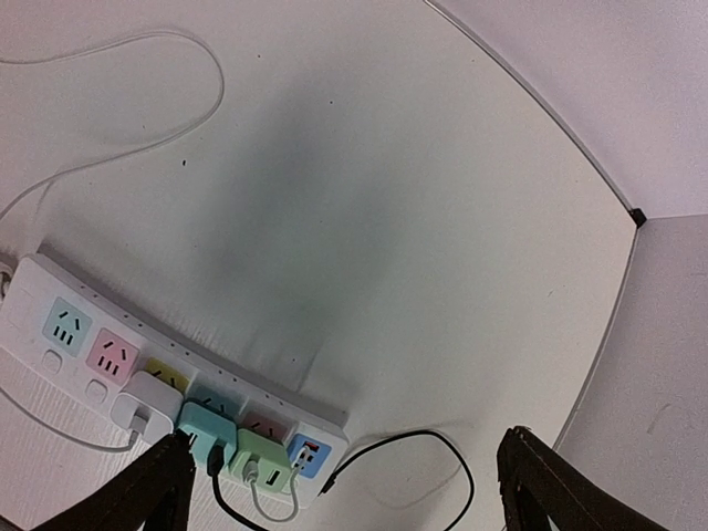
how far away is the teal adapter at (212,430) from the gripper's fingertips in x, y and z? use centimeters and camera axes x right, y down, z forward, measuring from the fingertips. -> (-8.4, 5.2, 12.3)
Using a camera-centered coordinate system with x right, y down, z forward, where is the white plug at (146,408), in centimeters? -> (-12.3, 8.8, 20.1)
